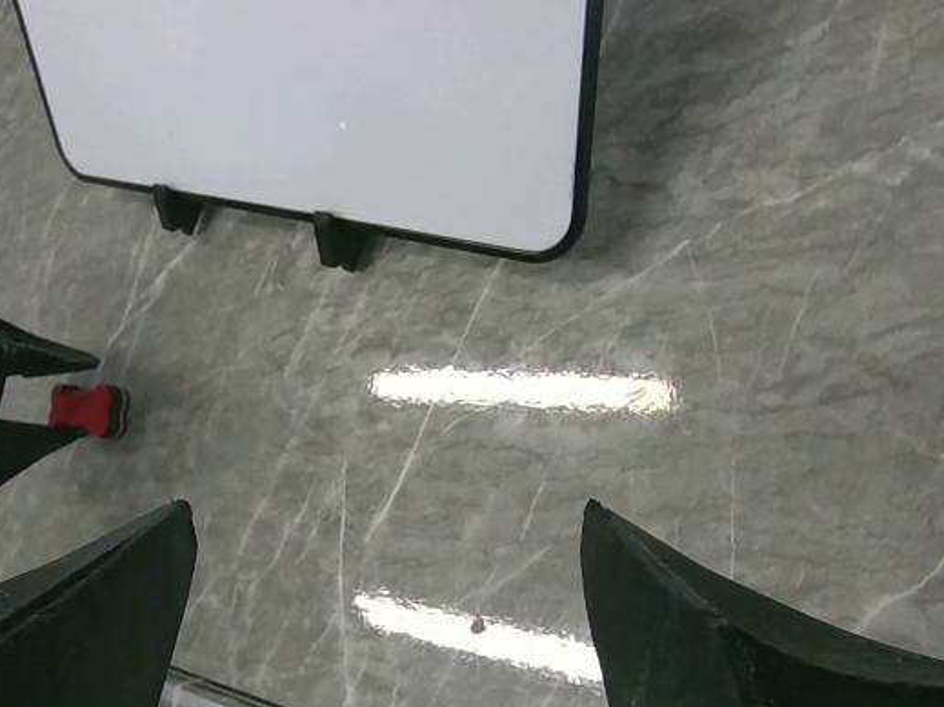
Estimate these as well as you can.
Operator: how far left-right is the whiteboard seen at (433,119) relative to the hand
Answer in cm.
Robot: right: 1.5cm
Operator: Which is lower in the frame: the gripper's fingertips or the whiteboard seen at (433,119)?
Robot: the gripper's fingertips
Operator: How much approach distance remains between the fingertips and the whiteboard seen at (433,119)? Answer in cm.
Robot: 24.3cm
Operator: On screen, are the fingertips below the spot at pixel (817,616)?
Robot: no
